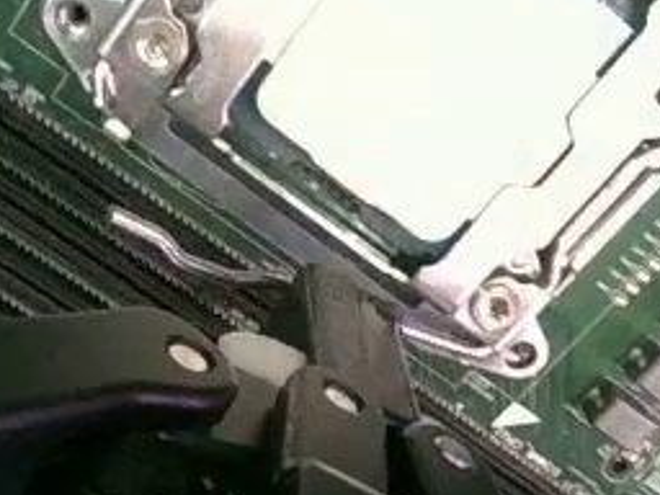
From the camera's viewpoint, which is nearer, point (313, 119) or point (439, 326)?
point (313, 119)

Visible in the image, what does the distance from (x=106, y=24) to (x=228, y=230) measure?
1.50 inches

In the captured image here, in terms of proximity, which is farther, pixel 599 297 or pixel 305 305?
pixel 599 297

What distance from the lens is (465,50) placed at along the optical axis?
159mm

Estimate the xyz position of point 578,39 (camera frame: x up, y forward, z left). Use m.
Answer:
(0.031, 0.160, -0.037)

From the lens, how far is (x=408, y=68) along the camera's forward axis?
0.521 ft

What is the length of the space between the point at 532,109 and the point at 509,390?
0.176 ft

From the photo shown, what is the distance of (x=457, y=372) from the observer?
0.186m

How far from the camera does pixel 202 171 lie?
0.553ft

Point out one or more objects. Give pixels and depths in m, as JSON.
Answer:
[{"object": "socket", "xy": [192, 27], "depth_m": 0.157}, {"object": "cpu", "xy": [460, 39], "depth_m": 0.158}]

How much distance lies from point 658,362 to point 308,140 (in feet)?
0.242

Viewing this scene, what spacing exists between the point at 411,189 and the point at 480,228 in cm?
1.3

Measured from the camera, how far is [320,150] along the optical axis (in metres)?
0.162

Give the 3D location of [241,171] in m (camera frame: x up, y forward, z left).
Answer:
(0.012, 0.168, 0.015)

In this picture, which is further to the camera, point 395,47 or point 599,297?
point 599,297

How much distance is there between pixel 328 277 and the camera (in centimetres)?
15.8

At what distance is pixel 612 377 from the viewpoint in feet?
0.618

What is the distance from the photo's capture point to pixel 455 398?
18.8 centimetres
